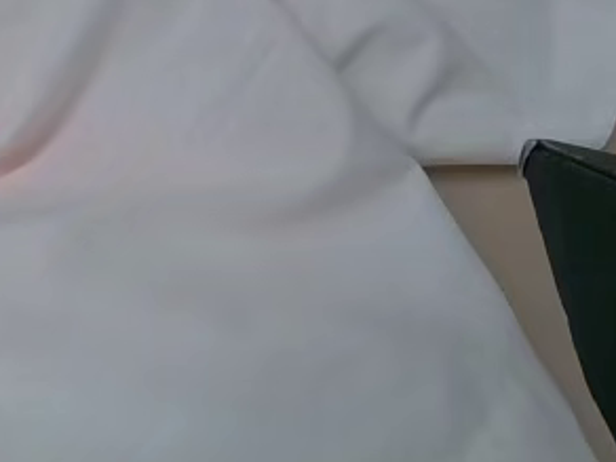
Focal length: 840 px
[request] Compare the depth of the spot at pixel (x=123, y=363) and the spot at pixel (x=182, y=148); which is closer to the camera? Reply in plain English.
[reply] Pretty sure it's the spot at pixel (x=123, y=363).
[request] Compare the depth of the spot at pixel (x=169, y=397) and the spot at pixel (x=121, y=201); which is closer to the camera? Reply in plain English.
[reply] Pretty sure it's the spot at pixel (x=169, y=397).
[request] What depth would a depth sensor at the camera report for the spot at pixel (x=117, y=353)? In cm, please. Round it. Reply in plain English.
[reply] It's about 24 centimeters away.
